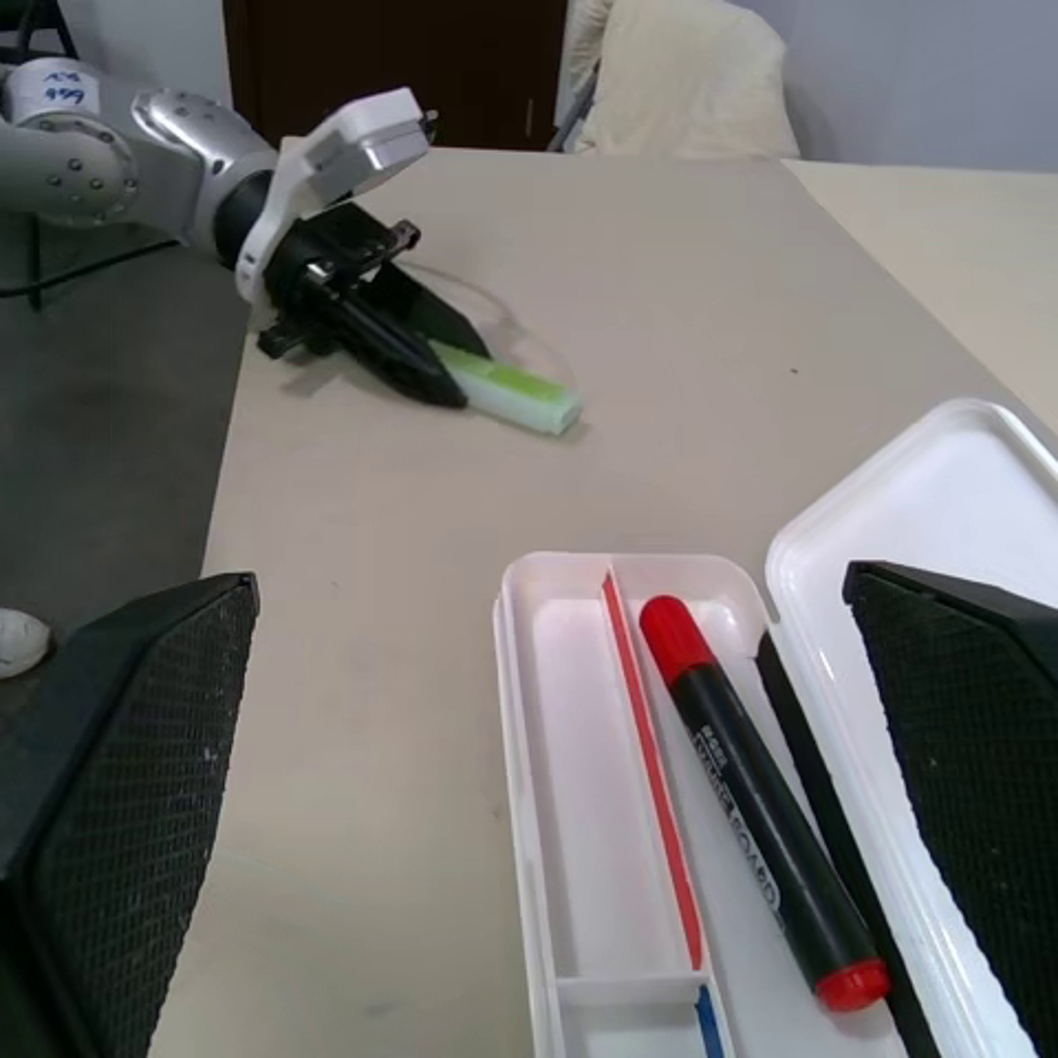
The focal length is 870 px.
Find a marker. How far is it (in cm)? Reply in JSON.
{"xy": [818, 920], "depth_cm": 21.2}
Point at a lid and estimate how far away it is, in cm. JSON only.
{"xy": [966, 497], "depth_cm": 24.7}
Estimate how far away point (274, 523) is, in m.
0.319
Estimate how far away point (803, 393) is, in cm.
42.4
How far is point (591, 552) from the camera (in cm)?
32.5
